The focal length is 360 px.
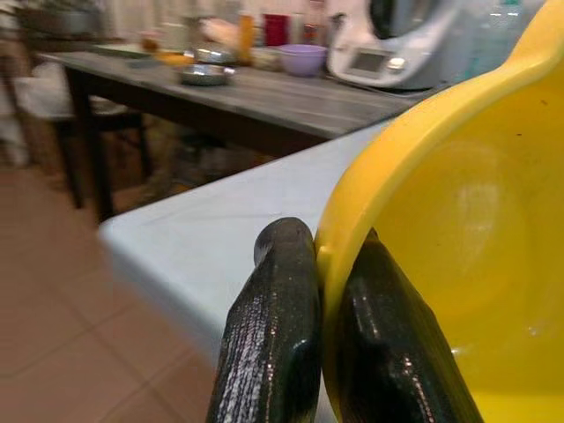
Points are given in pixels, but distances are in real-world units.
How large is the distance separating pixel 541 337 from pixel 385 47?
0.951m

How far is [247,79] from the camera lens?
97.6cm

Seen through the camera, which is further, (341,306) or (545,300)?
(545,300)

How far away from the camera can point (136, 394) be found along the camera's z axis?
0.913m

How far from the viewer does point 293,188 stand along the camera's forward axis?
0.379m

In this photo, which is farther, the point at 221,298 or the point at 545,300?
the point at 221,298

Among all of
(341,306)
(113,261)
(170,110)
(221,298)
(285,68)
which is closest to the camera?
(341,306)

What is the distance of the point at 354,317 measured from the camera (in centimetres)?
6.0

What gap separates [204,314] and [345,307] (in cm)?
16.4

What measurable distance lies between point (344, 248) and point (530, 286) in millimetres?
109

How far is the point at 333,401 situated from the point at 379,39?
1045 millimetres

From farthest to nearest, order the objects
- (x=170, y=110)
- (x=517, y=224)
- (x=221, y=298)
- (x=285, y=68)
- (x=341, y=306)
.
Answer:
1. (x=285, y=68)
2. (x=170, y=110)
3. (x=221, y=298)
4. (x=517, y=224)
5. (x=341, y=306)

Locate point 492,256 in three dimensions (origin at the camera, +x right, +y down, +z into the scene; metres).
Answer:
(0.078, 0.019, 0.134)

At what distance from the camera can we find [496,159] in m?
0.122

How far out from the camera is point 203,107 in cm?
80.7

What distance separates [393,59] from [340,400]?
0.979m

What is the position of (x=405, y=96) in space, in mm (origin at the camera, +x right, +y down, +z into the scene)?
(309, -278, 902)

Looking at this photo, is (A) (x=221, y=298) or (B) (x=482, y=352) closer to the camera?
(B) (x=482, y=352)

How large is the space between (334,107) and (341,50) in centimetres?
34.6

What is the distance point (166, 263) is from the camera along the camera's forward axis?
0.247 meters

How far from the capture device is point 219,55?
1.116 meters

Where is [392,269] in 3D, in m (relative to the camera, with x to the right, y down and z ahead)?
(0.020, 0.012, 0.066)

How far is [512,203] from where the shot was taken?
0.422ft
